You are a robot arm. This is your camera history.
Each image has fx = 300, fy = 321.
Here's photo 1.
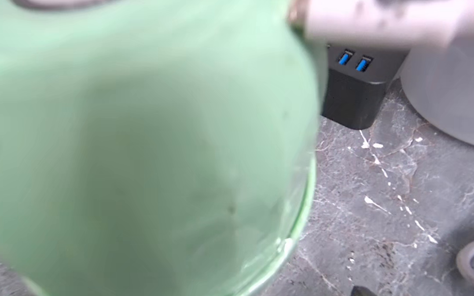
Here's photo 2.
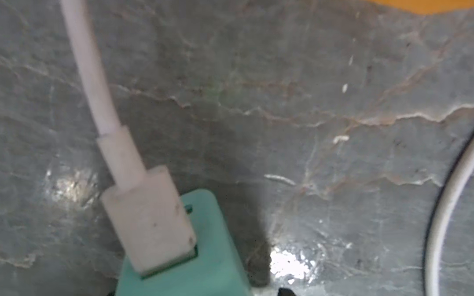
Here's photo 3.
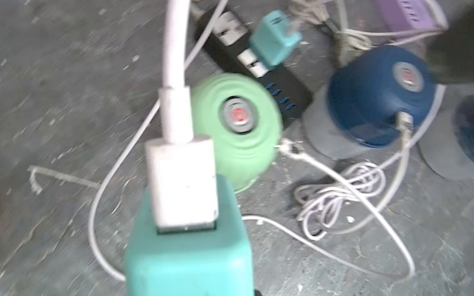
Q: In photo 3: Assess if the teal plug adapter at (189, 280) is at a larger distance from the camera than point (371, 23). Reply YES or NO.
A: NO
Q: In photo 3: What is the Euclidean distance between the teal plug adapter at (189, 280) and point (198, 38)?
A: Best guess: 12.8 inches.
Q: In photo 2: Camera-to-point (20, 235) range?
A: 3.2 inches from the camera.
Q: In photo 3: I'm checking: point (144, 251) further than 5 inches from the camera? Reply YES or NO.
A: NO
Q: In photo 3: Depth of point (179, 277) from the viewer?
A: It's roughly 2.4 inches from the lens.
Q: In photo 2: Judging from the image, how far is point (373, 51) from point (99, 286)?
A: I'd say 4.2 inches.
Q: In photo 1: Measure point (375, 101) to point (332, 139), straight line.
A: roughly 1.1 inches
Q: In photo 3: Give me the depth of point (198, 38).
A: I'd estimate 13.7 inches.
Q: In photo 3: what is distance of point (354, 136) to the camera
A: Somewhere near 12.5 inches.
